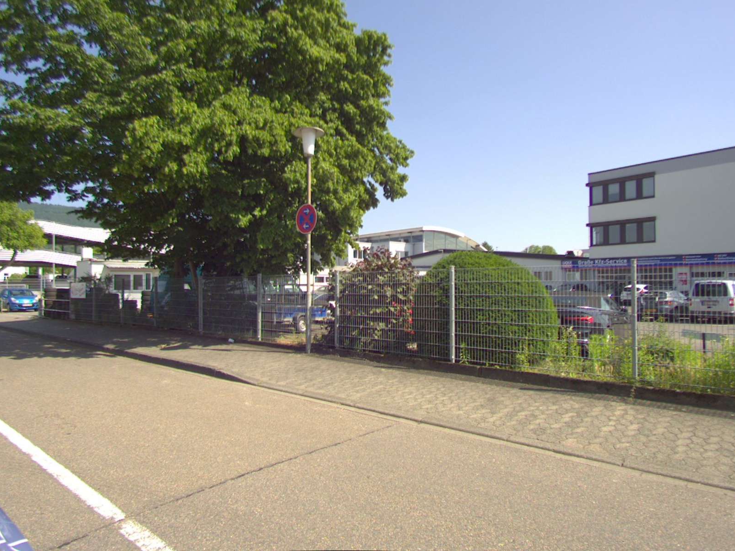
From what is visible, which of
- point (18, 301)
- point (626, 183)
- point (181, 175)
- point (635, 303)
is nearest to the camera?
point (635, 303)

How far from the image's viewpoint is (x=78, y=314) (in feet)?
61.6

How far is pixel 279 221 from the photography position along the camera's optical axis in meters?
10.4

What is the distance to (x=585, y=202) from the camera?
1603 inches

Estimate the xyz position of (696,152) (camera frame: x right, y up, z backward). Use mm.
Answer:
(24178, 8782, -34967)

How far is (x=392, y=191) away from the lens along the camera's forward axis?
51.3 feet

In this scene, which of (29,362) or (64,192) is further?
(64,192)

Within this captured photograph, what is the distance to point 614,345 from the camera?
24.0ft

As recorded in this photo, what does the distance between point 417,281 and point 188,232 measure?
730 centimetres

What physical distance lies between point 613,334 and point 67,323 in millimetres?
16213

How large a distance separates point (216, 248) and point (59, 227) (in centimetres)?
4481

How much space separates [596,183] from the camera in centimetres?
4045

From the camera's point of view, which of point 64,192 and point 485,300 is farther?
point 64,192

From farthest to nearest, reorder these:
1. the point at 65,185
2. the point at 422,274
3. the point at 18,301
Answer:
the point at 18,301
the point at 65,185
the point at 422,274

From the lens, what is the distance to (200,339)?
395 inches

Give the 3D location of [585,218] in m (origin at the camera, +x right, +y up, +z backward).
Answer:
(18.91, 4.79, -40.76)

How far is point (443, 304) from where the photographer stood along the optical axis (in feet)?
25.4

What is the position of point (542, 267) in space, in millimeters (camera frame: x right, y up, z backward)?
(2445, 116, -6536)

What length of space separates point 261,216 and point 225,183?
1336 mm

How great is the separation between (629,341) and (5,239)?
4842cm

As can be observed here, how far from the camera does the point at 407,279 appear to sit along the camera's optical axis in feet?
26.4

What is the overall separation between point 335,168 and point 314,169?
1.68 feet

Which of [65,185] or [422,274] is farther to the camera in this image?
[65,185]
